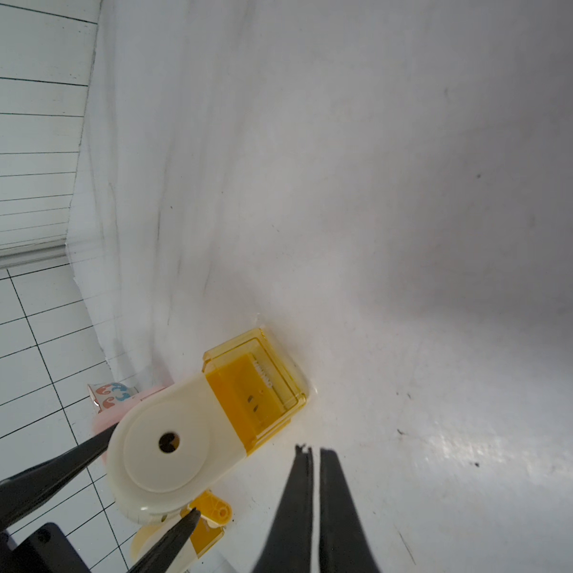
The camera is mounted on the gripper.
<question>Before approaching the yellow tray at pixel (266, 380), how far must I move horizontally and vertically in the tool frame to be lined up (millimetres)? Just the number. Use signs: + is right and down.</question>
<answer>(-27, 27)</answer>
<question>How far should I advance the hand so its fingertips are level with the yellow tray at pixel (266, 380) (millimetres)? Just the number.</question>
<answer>66</answer>
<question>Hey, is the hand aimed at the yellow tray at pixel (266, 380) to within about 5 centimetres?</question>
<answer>yes</answer>
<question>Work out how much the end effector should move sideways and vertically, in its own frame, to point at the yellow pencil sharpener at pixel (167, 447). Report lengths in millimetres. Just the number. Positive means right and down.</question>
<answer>(-68, 37)</answer>
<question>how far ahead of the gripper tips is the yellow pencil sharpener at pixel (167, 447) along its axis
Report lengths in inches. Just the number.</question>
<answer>1.4</answer>
